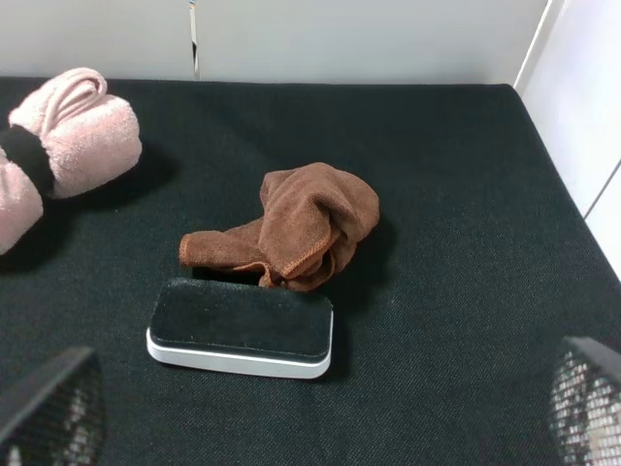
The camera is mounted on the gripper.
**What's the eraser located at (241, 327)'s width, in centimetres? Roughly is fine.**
I'd put it at 6 cm.

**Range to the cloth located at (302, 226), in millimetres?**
Approximately 414 mm.

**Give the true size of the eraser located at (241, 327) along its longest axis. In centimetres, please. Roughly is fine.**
It comes to about 12 cm.

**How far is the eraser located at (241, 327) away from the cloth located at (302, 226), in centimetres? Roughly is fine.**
Around 8 cm, point to point.

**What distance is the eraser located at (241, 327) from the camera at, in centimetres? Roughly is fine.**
I'd say 41 cm.

